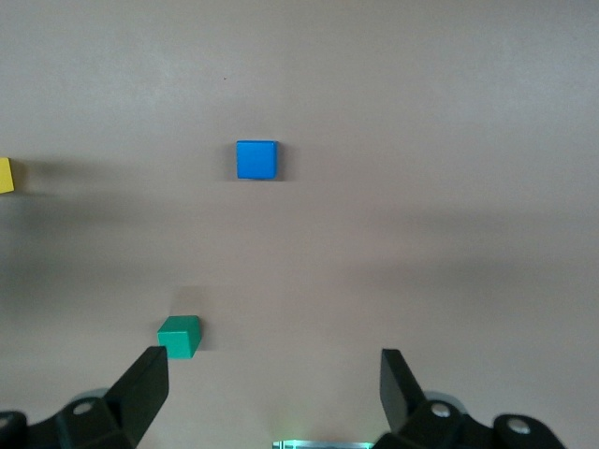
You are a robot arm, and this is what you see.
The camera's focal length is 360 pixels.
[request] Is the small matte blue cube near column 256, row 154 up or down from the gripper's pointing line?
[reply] Up
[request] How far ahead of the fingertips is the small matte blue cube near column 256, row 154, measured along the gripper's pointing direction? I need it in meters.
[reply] Around 0.33 meters
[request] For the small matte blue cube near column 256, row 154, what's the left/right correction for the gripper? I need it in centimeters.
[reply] Left 5 centimeters
